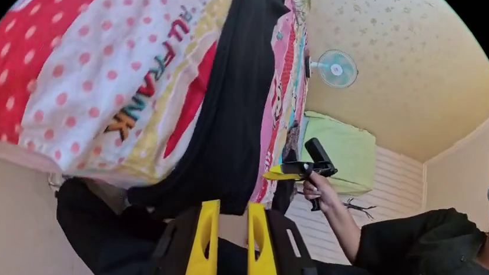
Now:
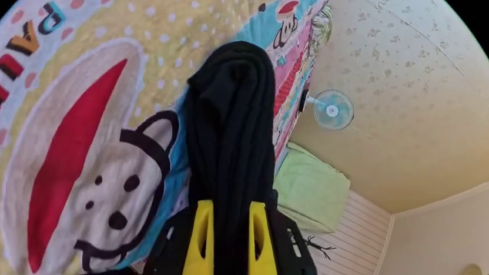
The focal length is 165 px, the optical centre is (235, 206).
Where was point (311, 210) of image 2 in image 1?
[344, 172]
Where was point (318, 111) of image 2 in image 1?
[324, 74]
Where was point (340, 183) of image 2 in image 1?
[365, 140]
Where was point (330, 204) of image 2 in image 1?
[360, 162]
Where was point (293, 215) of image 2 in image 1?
[328, 181]
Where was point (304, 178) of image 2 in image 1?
[329, 142]
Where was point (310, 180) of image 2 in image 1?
[336, 142]
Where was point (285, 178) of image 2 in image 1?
hidden
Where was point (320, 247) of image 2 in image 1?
[361, 207]
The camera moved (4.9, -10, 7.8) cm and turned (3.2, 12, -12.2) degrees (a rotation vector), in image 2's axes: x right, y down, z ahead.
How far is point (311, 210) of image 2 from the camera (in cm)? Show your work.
Same point in image 1: (344, 172)
Lens distortion: too large to triangulate
Depth by eye ≈ 167.4 cm
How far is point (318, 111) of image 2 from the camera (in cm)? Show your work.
Same point in image 1: (324, 74)
Lens distortion: too large to triangulate
Depth by eye ≈ 93.5 cm
